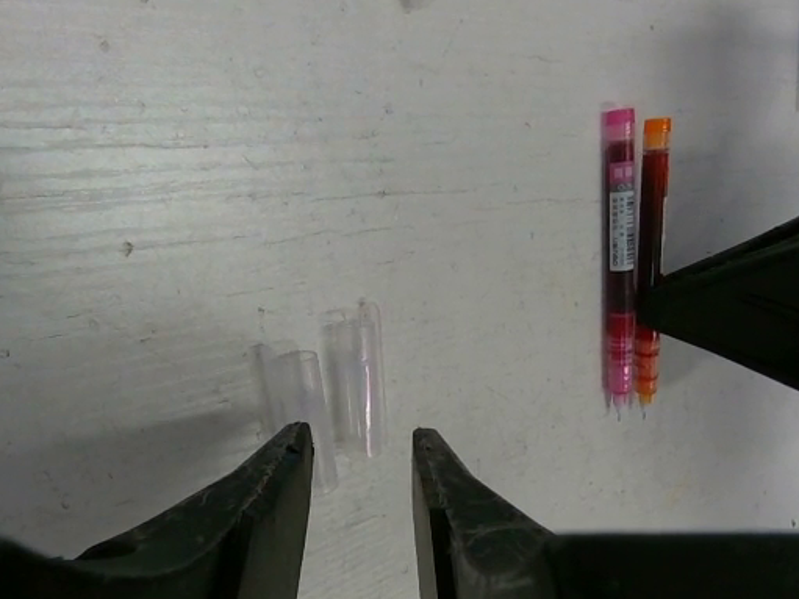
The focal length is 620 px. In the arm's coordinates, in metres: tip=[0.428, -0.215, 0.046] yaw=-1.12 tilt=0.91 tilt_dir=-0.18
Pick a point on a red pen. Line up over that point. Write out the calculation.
Red pen: pixel (618, 122)
Where the gripper would land: (299, 415)
Offset right in the image ≈ 0.129 m
Offset up in the image ≈ 0.091 m
Image right, in the arm's axes = (cos(yaw), sin(yaw)) = (cos(-1.12), sin(-1.12)) = (0.436, -0.900)
Image up, in the arm's axes = (-sin(yaw), cos(yaw)) = (0.900, 0.436)
Move = offset right * image right + offset up * image up = 0.129 * (0.436, -0.900) + 0.091 * (0.900, 0.436) = (0.138, -0.076) m
New position = tip + move = (0.428, -0.215) + (0.138, -0.076) = (0.566, -0.291) m
Length of the move = sqrt(0.138^2 + (-0.076)^2) = 0.158 m
Lined up before the move (within 0.02 m)? 0.158 >= 0.02, so no
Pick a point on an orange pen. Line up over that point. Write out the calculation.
Orange pen: pixel (655, 127)
Where the gripper would land: (299, 415)
Offset right in the image ≈ 0.142 m
Offset up in the image ≈ 0.090 m
Image right, in the arm's axes = (cos(yaw), sin(yaw)) = (cos(-1.12), sin(-1.12)) = (0.436, -0.900)
Image up, in the arm's axes = (-sin(yaw), cos(yaw)) = (0.900, 0.436)
Move = offset right * image right + offset up * image up = 0.142 * (0.436, -0.900) + 0.090 * (0.900, 0.436) = (0.143, -0.089) m
New position = tip + move = (0.428, -0.215) + (0.143, -0.089) = (0.571, -0.304) m
Length of the move = sqrt(0.143^2 + (-0.089)^2) = 0.168 m
Lined up before the move (within 0.02 m)? 0.168 >= 0.02, so no
